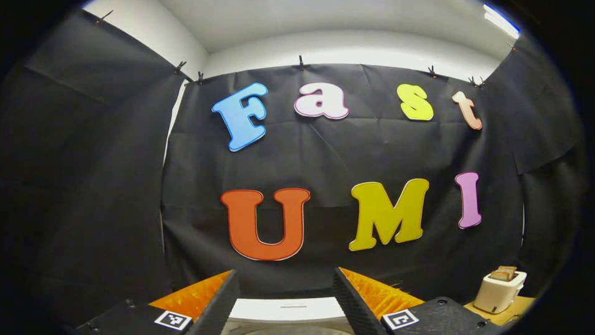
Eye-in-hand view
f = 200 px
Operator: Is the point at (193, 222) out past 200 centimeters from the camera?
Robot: No
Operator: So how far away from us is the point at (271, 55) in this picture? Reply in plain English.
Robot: The distance from the camera to the point at (271, 55) is 149.1 centimeters.
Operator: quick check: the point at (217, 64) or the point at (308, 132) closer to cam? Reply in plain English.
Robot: Measured from the camera, the closer of the point at (217, 64) and the point at (308, 132) is the point at (308, 132).
